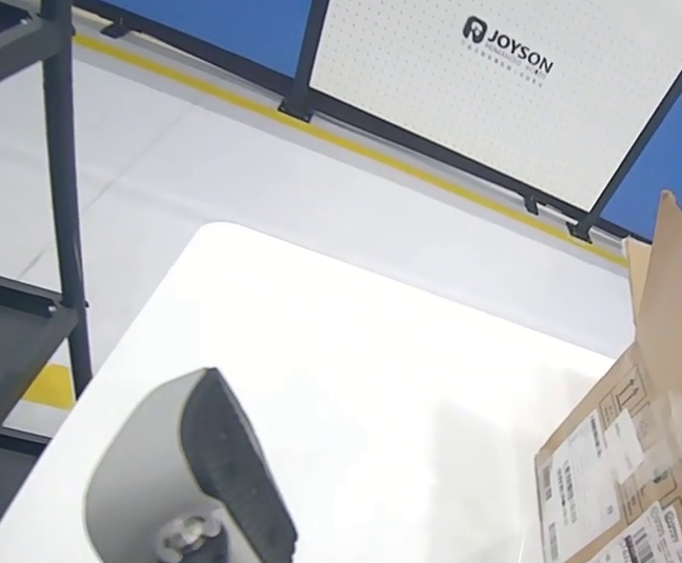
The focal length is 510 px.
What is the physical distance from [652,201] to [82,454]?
8.969ft

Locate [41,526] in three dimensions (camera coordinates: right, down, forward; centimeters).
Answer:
(-17.0, 13.8, 30.6)

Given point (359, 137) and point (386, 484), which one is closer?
point (386, 484)

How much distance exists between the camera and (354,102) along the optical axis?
2433 millimetres

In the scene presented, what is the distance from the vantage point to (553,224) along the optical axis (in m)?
2.50

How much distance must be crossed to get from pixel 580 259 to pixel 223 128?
1614 mm

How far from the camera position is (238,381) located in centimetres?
42.4

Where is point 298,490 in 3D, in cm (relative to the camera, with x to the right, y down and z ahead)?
(-3.3, 14.8, 35.8)

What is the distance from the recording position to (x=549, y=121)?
2303 mm

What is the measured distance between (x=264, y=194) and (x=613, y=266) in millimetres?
1671

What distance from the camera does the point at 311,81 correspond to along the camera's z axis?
2421 mm

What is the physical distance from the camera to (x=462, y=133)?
2.41 m

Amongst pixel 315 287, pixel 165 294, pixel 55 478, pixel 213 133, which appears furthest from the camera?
pixel 213 133

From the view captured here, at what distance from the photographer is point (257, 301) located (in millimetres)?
503

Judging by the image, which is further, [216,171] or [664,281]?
[216,171]

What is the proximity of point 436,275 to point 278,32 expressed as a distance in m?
1.21

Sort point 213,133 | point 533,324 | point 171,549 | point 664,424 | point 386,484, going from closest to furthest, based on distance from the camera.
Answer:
point 171,549 → point 664,424 → point 386,484 → point 533,324 → point 213,133

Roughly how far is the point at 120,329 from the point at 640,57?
2.21m

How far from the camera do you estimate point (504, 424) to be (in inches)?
18.04

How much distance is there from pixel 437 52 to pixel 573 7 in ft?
1.88

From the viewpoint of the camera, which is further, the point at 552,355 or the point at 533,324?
the point at 533,324

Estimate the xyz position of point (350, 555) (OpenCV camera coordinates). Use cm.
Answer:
(0.2, 18.5, 32.5)

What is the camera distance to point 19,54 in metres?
0.52
